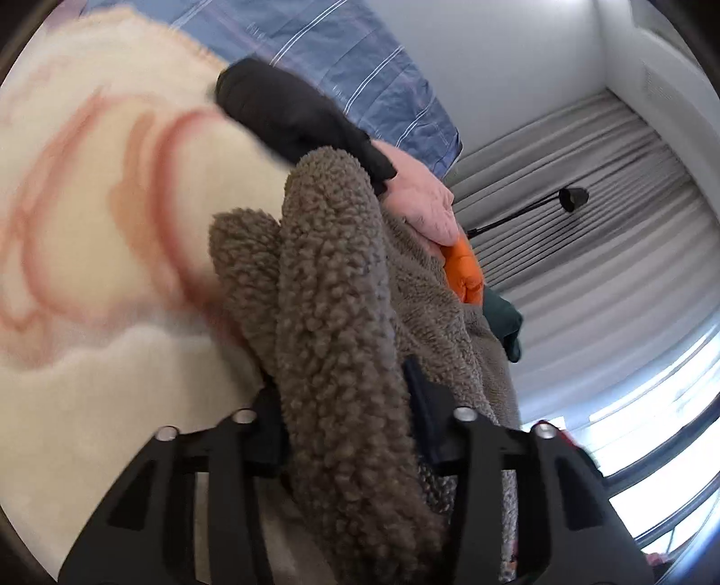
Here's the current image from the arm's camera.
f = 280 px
Quick one: the brown fleece at 334,315 nearer the lens than the spot at pixel 329,123? Yes or no?
Yes.
What's the distance to the spot at pixel 325,192 from the camera position? Report lengths in millimeters.
100 mm.
What distance is the spot at pixel 326,306 from the camera at? Report lengths in millimeters.
81 mm.
How far into the scene is the spot at pixel 531,368, counting from the camera? Report lengths in millimeters.
1220 mm.
Let me know the depth of the spot at pixel 457,426. Report lengths in millimeters.
71 mm.
How far from the camera would you say the spot at pixel 458,191 is? Report lengths in millimeters.
1627 mm.
What depth would a depth sensor at the camera report for the spot at pixel 229,93? Report lengths in millimeters.
277 mm.
If I drew a straight line from the spot at pixel 229,93 to the brown fleece at 334,315, how long would it be? Report lengths in millimeters.
382 mm.
